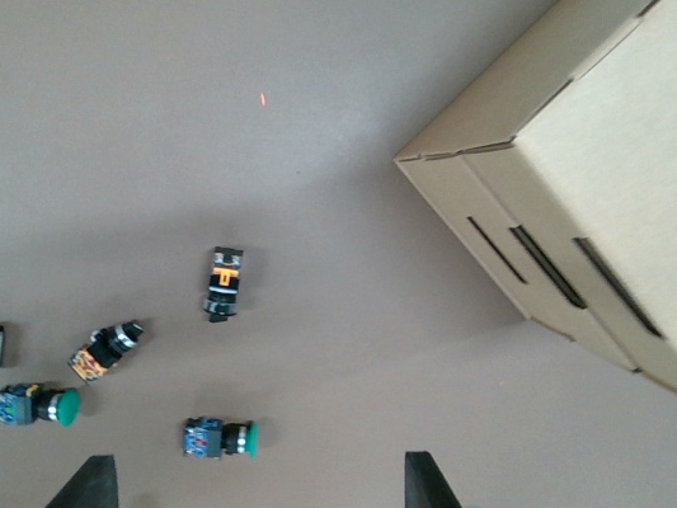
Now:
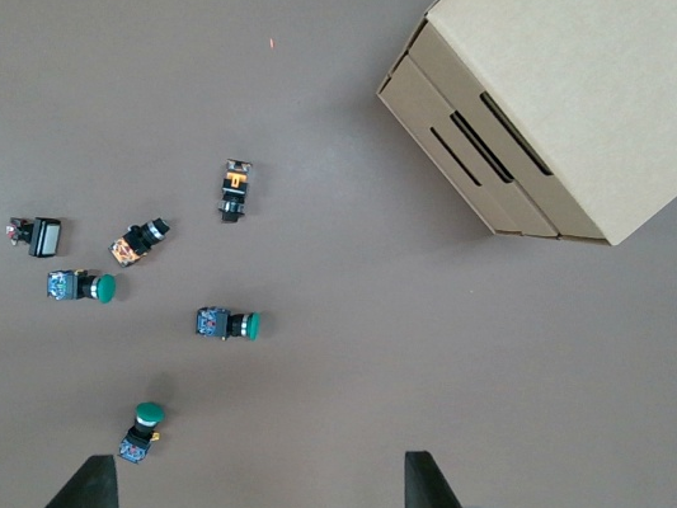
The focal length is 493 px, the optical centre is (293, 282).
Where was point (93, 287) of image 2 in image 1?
[51, 409]
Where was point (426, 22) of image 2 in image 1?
[512, 146]
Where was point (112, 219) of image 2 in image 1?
[69, 320]
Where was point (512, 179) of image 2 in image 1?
[585, 306]
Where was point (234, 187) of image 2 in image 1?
[223, 285]
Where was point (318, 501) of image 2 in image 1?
out of view
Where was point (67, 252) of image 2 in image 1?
[15, 362]
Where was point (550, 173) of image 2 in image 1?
[662, 336]
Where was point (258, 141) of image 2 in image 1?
[249, 221]
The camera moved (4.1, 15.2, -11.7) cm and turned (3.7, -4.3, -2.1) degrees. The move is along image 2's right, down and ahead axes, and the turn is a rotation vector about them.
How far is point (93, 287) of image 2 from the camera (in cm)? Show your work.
Match in image 1: (51, 409)
Lens distortion: small
With the camera's turn undone = (51, 409) rotated by (-3.7, 4.3, 2.1) degrees = (87, 430)
Disparity in y = 430 - 287 = 143 px
Pixels from centre = 430 - 282 = 148 px
Depth = (focal length × move down - pixels from centre × move ahead) / disparity = (493 × 15.2 - 148 × (-11.7)) / 143 = (7493.6 - (-1731.6)) / 143 = 9225.2 / 143 = 64.5 cm
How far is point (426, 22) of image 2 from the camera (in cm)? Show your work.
Match in image 1: (512, 146)
Lens distortion: small
With the camera's turn undone = (512, 146) rotated by (-3.7, 4.3, 2.1) degrees = (559, 184)
Disparity in y = 184 - 22 = 162 px
Pixels from centre = 184 - 282 = -98 px
Depth = (focal length × move down - pixels from centre × move ahead) / disparity = (493 × 15.2 - (-98) × (-11.7)) / 162 = (7493.6 - 1146.6) / 162 = 6347 / 162 = 39.2 cm
